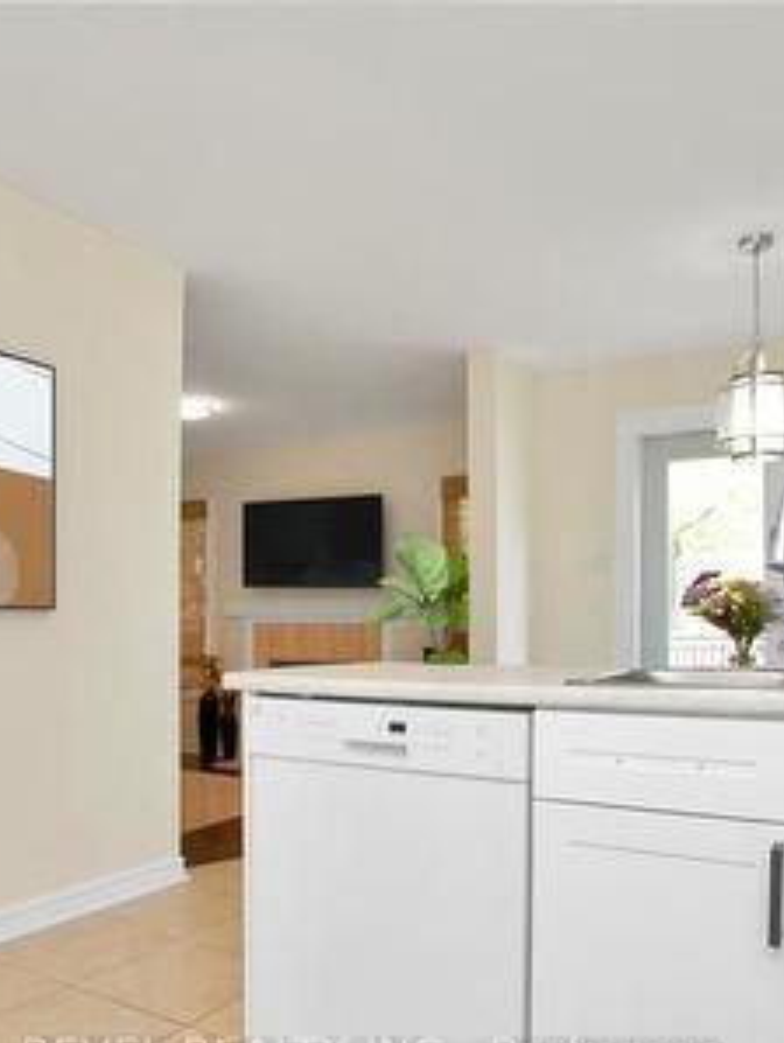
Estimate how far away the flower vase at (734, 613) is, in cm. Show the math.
Opposite edges: (688, 585), (754, 662)
Real size ≈ 22.3 cm
Apparent size = sqrt((754 - 688)^2 + (662 - 585)^2) = 101 px
Focal length ≈ 900 px
Distance from the camera = focal length * real size / apparent size = 900 * 22.3 / 101 = 198.7 cm
